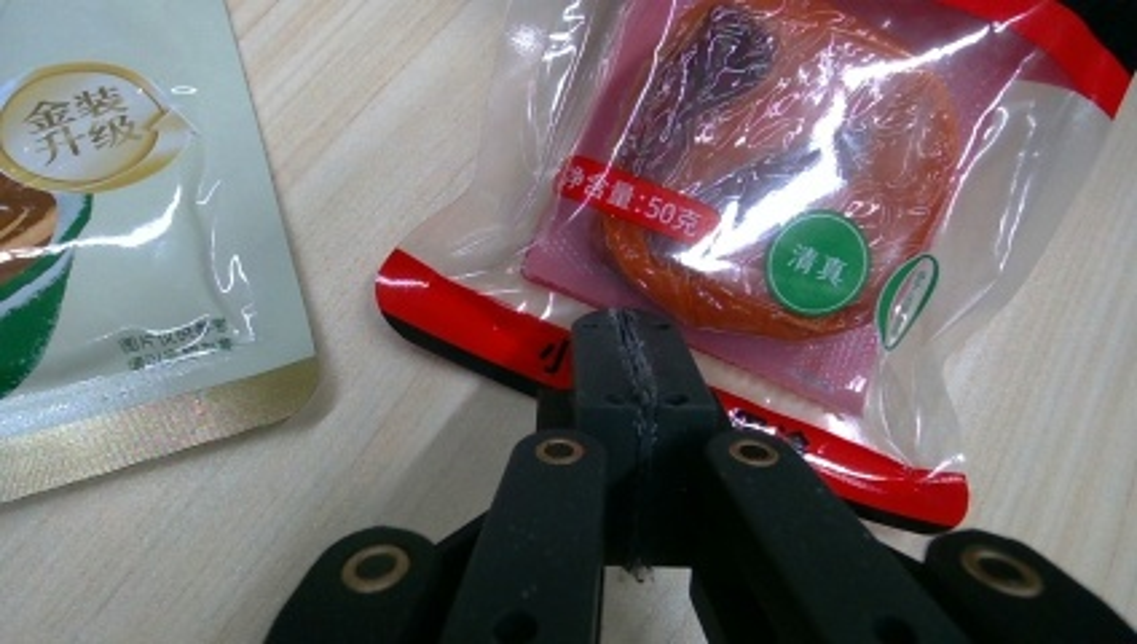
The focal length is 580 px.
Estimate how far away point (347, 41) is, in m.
0.128
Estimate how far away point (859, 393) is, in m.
0.113
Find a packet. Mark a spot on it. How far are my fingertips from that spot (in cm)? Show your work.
Where the fingertips would meet: pixel (618, 360), depth ≈ 11.4 cm
Packet: pixel (784, 170), depth ≈ 10.0 cm
Ahead = object depth - fingertip depth = 10.0 - 11.4 = -1.4 cm
Right of the fingertips ≈ 2.8 cm
Down from the fingertips ≈ -3.4 cm
Distance = √(ahead² + right² + down²) = √((-1.4)² + 2.8² + (-3.4)²) = 4.6 cm
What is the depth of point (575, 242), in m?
0.107
